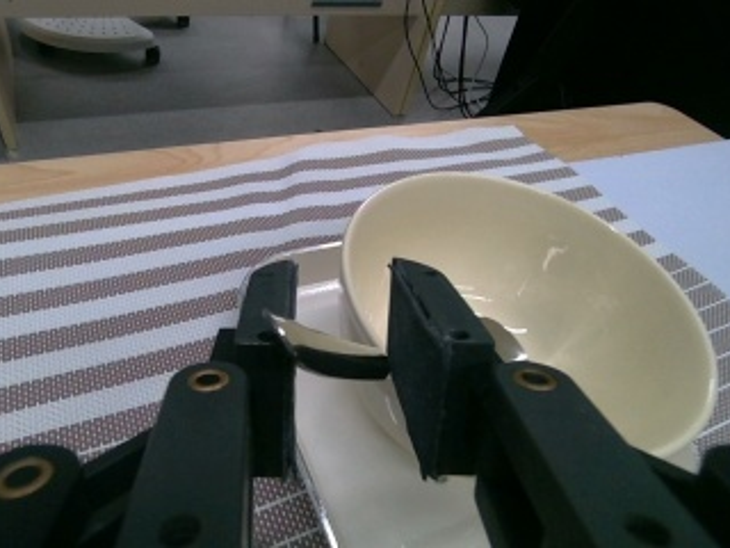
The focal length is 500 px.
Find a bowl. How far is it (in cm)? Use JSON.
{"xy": [555, 279], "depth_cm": 20.4}
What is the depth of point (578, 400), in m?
0.066
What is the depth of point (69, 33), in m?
1.449
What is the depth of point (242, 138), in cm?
139.7
